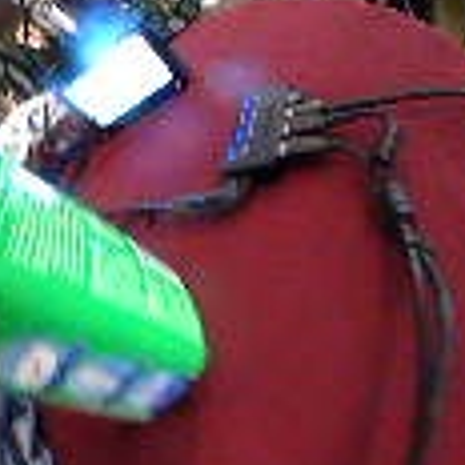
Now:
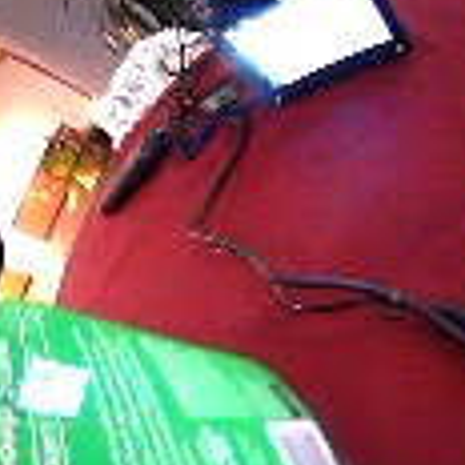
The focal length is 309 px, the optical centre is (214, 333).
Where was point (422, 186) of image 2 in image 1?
[175, 157]
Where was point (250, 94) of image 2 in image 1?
[87, 136]
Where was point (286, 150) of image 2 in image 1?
[106, 166]
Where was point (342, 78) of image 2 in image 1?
[146, 112]
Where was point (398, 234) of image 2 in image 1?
[159, 186]
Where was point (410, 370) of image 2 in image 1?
[165, 249]
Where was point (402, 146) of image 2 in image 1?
[169, 141]
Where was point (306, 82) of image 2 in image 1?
[122, 120]
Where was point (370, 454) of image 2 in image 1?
hidden
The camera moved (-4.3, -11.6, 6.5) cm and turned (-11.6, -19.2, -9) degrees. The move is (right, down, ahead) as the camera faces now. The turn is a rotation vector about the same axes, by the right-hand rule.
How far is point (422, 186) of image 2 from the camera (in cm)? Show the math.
In image 1: (175, 157)
Lens distortion: too large to triangulate
Estimated depth ≈ 13.8 cm
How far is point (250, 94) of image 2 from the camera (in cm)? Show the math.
In image 1: (87, 136)
Lens distortion: too large to triangulate
Estimated depth ≈ 27.2 cm
